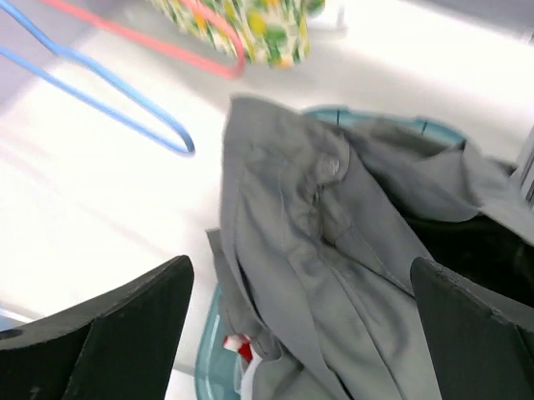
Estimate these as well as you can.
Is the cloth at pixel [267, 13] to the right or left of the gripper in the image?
Left.
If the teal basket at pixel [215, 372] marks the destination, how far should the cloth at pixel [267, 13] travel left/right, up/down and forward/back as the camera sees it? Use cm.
Left by 4.3 cm, down by 34.0 cm, back by 3.7 cm.
